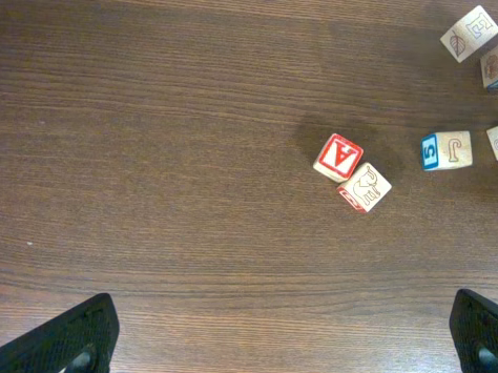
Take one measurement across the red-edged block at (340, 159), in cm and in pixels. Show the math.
True span ≈ 3.2 cm
Edge pixels: (322, 149), (354, 168)
Span in the image = √((354 − 322)² + (168 − 149)²) = 37 px
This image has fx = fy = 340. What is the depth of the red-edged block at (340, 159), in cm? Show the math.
Distance = focal length × true span ÷ span in the image = 340 × 3.2 ÷ 37 = 29.4 cm
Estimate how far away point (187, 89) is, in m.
0.32
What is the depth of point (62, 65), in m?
0.31
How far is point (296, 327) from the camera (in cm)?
30.3
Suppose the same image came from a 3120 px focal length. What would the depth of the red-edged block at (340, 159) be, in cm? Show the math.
Distance = focal length × true span ÷ span in the image = 3120 × 3.2 ÷ 37 = 269.8 cm
